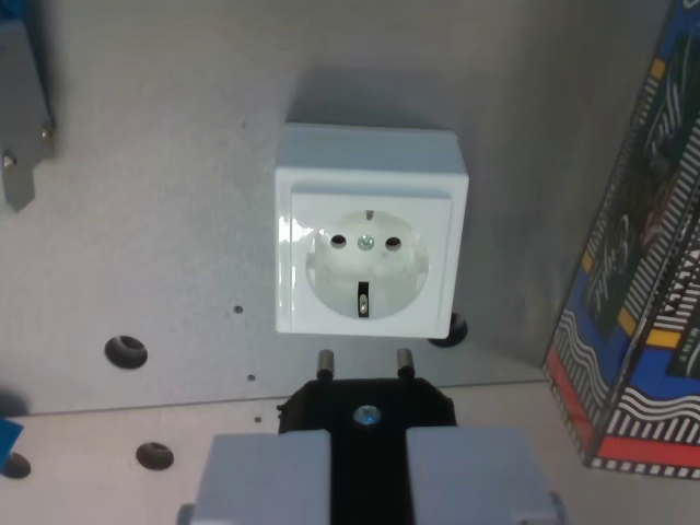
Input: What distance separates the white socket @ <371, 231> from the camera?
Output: 22.6 cm
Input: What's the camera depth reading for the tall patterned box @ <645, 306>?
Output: 21.3 cm
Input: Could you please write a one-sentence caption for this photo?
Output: A gripper holds a black two-pin plug in front of a white wall-style socket on a grey metal surface.
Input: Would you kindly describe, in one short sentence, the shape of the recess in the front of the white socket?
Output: The recess is round.
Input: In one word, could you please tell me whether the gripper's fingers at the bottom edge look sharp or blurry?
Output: Blurry
